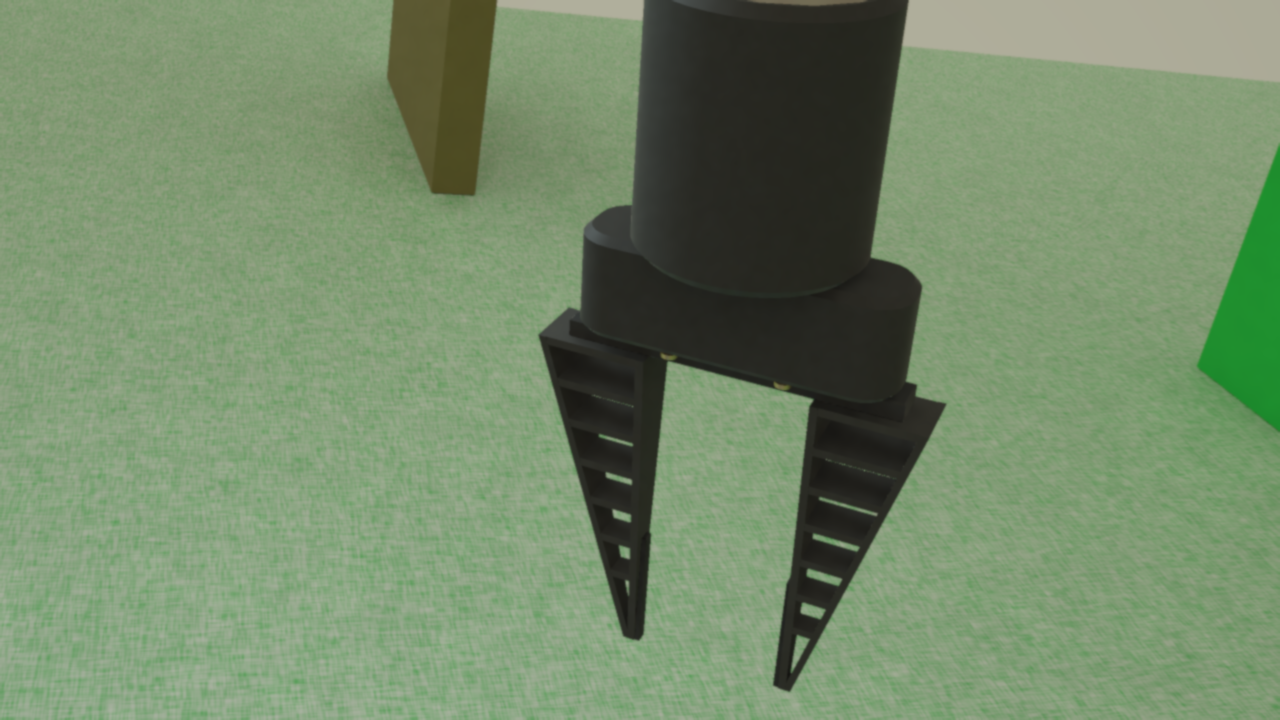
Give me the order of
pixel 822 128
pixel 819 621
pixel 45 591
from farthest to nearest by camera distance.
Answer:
pixel 45 591 > pixel 819 621 > pixel 822 128

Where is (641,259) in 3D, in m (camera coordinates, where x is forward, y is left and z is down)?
(0.388, 0.000, -0.027)

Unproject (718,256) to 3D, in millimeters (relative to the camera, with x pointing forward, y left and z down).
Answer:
(356, -20, -26)

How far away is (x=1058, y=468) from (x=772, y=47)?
7.062 feet

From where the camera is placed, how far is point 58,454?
1928mm

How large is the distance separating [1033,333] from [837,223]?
8.614 feet

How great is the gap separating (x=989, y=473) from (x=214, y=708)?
51.09 inches

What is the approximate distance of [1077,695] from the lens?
1807 millimetres

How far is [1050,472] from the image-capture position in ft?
7.686

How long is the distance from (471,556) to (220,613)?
33.5cm

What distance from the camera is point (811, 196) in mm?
348

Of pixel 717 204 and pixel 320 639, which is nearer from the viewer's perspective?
pixel 717 204

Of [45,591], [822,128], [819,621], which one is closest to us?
[822,128]

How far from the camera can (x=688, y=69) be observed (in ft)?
1.114

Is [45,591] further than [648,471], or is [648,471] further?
[45,591]

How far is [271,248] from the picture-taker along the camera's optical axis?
2.650 meters

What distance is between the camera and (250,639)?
1650mm

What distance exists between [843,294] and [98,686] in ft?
4.546

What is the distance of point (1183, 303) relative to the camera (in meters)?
3.173

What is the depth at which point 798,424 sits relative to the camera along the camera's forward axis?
2.353m

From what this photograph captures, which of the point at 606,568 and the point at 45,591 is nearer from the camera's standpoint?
the point at 606,568

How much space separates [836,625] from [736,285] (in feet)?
5.127

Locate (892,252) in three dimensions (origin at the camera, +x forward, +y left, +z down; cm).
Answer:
(316.8, -56.4, -24.0)
